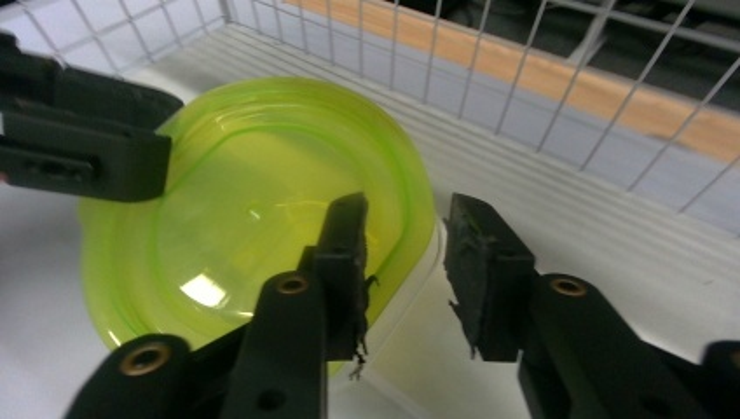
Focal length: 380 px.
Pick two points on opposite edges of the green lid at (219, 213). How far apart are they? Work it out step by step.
True size ≈ 10.8 cm
Edge pixels: (85, 234), (428, 182)
Size in pixels = √((428 − 85)² + (234 − 182)²) = 347 px
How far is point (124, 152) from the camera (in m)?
0.091
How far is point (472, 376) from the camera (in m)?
0.146
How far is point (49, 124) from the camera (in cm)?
10.2
